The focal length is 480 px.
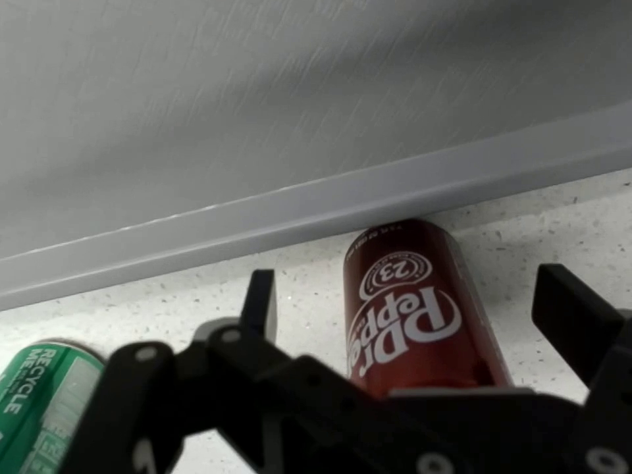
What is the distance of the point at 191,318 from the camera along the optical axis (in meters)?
0.261

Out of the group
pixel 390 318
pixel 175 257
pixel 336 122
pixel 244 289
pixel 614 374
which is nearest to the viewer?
pixel 614 374

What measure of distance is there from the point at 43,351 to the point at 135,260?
9.2 cm

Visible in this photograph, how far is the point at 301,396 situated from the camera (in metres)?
0.086

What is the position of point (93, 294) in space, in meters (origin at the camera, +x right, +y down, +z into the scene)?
(-0.117, 0.030, 0.253)

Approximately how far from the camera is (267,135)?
0.649ft

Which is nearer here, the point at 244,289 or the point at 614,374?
the point at 614,374

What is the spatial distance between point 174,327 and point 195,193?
3.51 inches

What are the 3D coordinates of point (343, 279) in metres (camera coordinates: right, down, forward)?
(0.013, 0.020, 0.227)

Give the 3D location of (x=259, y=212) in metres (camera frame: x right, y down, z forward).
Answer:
(-0.025, -0.011, 0.211)

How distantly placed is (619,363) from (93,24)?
19.2 centimetres

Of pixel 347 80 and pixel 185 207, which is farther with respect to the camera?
pixel 185 207

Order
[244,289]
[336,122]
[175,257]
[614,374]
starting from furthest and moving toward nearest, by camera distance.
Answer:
[244,289]
[175,257]
[336,122]
[614,374]

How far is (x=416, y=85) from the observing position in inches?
7.30

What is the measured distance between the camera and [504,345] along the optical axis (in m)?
0.266

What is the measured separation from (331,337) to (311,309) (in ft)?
0.076

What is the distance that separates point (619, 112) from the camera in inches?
7.38

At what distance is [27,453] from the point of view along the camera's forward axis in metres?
0.219

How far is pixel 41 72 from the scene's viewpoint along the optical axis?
18.6 cm

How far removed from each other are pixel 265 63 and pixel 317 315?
13.3cm

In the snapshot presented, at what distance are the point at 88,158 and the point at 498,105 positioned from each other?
171mm

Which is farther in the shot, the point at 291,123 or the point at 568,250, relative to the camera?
the point at 568,250

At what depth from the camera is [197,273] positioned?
9.57 inches
